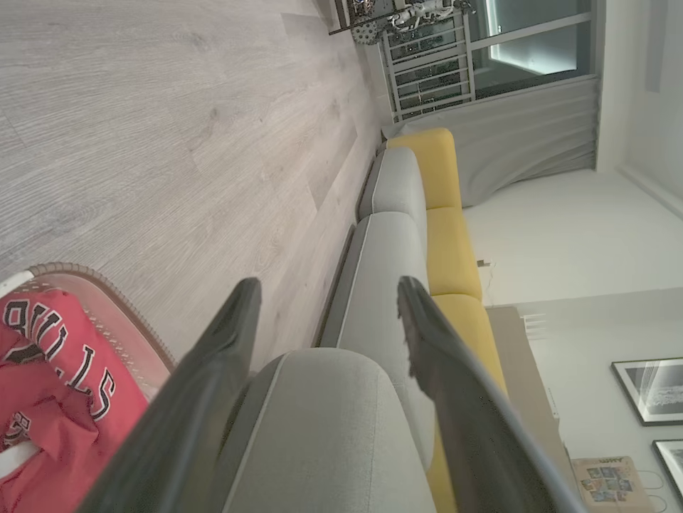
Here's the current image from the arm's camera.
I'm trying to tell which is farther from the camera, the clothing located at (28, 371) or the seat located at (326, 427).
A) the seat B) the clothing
A
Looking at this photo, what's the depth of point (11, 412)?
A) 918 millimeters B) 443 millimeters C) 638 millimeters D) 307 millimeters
D
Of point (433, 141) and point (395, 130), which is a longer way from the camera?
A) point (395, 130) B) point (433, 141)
A
